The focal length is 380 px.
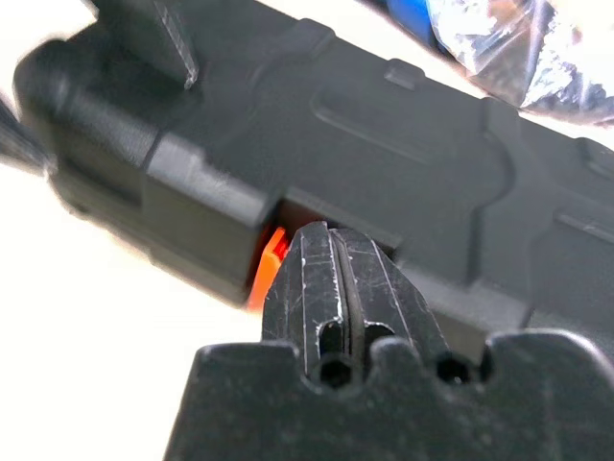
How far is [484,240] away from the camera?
120 millimetres

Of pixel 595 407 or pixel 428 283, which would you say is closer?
pixel 595 407

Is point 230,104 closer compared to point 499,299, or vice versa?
point 499,299

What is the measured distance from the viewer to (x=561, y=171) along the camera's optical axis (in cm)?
15.6

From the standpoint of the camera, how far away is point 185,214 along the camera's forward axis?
0.119 meters

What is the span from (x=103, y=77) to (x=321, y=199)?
8.4 centimetres

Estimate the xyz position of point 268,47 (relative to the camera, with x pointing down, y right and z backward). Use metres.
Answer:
(-0.077, -0.015, -0.158)

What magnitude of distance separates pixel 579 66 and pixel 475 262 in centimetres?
31.2

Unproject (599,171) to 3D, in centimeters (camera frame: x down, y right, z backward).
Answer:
(-2.6, 12.9, -16.4)

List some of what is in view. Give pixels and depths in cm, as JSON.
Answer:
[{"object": "orange latch", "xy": [268, 268], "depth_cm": 11.6}]

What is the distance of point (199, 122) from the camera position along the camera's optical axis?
4.84 inches

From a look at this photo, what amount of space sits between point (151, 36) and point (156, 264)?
0.083m

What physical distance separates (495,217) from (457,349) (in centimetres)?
4.7

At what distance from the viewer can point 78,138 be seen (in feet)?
0.393

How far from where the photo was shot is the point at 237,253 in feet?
0.396

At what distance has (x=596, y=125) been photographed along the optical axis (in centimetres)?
34.6

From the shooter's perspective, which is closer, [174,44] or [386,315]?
[386,315]

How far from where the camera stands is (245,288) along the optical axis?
134 mm
